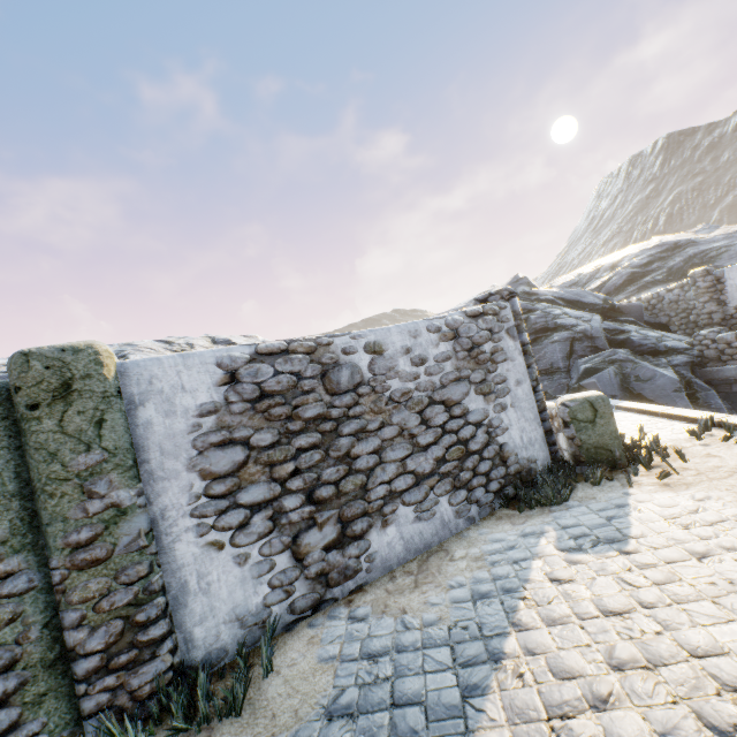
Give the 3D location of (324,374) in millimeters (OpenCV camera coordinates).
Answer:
(-531, 76, 4410)

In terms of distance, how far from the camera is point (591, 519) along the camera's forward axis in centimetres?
441

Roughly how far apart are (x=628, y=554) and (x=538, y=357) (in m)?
11.6

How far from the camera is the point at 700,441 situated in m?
5.97

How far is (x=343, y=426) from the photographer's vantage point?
4.42 metres

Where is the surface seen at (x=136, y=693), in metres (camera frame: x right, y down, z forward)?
(-1.91, 2.68, 3.04)

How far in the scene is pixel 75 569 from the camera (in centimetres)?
298

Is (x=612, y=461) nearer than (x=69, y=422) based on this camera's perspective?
No

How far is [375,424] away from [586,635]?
2.74m

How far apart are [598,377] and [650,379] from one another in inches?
60.7

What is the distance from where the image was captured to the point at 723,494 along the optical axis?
4.23 metres

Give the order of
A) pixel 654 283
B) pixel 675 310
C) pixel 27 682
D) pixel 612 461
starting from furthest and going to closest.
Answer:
pixel 654 283
pixel 675 310
pixel 612 461
pixel 27 682

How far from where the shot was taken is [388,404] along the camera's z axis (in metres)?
4.75

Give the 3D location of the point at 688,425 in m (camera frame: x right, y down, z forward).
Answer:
(5.98, 1.07, 6.90)

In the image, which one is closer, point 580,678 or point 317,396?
point 580,678

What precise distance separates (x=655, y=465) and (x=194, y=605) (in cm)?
629

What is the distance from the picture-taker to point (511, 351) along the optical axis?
5961 mm

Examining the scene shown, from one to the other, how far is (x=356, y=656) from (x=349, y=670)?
0.14 m

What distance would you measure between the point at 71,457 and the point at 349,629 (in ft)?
9.58

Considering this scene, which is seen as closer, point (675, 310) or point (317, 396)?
point (317, 396)

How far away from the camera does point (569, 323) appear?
45.6ft

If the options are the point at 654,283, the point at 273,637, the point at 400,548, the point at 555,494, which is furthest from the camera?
the point at 654,283

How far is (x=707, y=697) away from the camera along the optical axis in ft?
6.99
